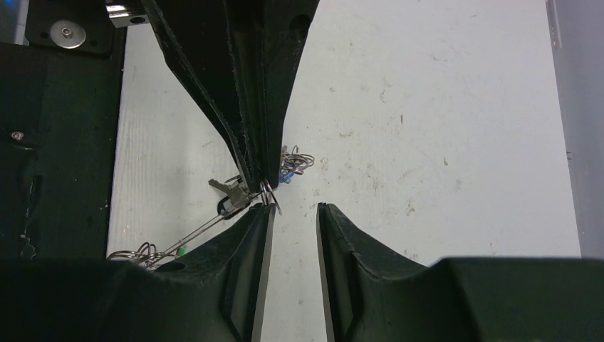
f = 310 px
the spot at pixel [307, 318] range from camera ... 34.3 cm
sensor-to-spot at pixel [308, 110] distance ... 38.3 cm
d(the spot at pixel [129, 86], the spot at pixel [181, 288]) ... 33.3 cm
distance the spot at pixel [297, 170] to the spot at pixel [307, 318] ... 16.7 cm
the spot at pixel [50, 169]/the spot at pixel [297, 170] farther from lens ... The spot at pixel [297, 170]
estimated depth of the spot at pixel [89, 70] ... 30.4 cm
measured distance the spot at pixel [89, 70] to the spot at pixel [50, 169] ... 10.3 cm
